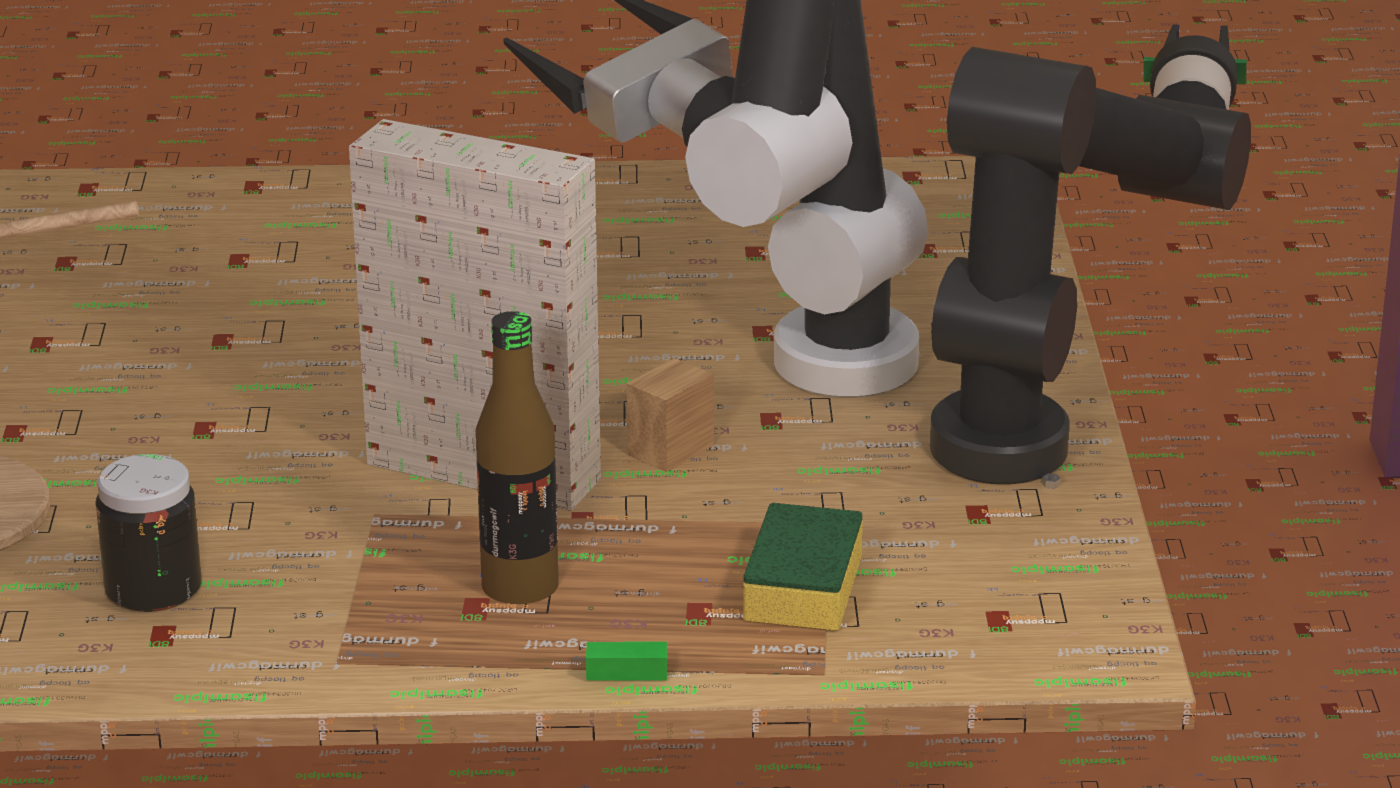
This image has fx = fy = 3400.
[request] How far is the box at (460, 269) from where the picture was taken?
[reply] It's about 268 centimetres away.
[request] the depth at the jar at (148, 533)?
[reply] Roughly 257 centimetres from the viewpoint.
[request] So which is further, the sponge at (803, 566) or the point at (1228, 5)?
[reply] Probably the point at (1228, 5).
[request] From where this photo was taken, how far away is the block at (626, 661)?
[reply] About 252 centimetres from the camera.
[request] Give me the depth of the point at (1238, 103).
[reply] Close to 509 centimetres.
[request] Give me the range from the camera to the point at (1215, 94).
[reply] Approximately 302 centimetres.
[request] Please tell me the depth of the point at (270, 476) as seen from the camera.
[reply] Depth: 280 centimetres.
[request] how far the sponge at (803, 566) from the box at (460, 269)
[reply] The distance is about 36 centimetres.
